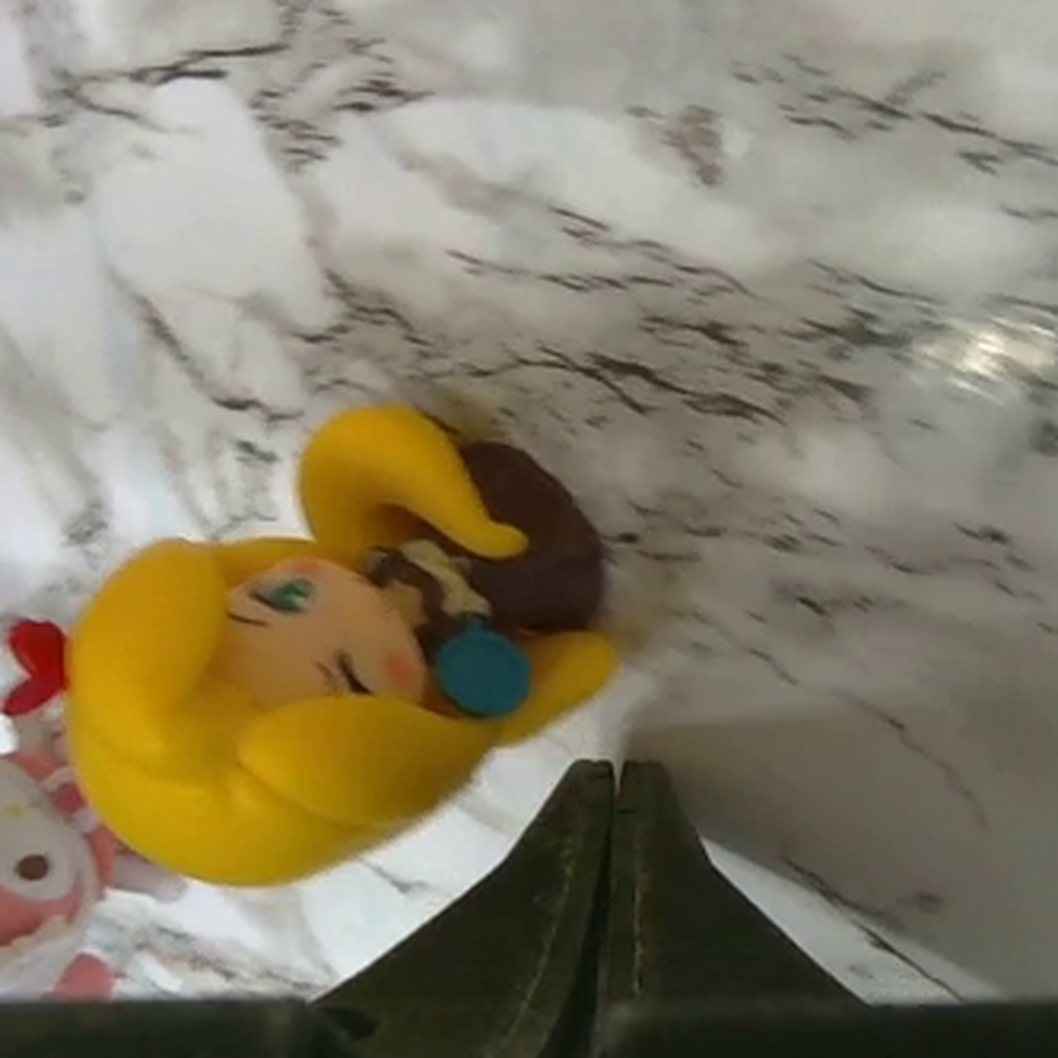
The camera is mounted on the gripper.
Measured end to end, the yellow toy is approximately 0.057 m.
